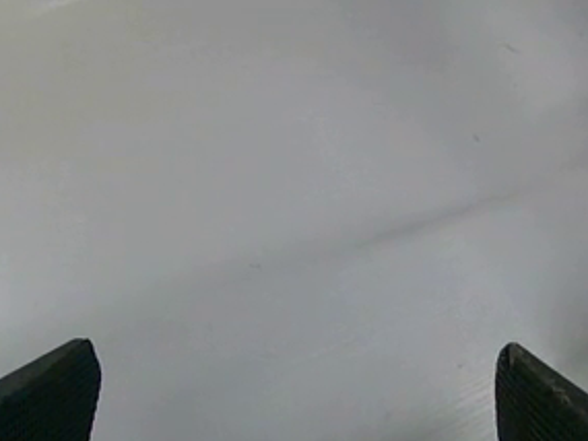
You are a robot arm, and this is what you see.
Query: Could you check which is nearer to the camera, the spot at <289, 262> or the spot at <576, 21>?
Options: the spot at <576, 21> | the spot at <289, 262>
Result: the spot at <289, 262>
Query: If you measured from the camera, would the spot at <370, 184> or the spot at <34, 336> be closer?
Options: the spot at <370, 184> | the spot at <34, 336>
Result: the spot at <34, 336>
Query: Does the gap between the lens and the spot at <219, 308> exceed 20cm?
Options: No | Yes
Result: Yes
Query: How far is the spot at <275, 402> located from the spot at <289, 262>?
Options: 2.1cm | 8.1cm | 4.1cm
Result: 8.1cm
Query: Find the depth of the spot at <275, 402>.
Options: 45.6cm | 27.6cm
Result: 45.6cm
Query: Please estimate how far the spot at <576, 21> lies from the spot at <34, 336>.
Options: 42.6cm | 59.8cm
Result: 42.6cm
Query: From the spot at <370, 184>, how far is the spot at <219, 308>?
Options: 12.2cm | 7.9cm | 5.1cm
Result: 12.2cm
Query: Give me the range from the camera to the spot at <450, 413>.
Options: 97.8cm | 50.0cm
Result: 50.0cm
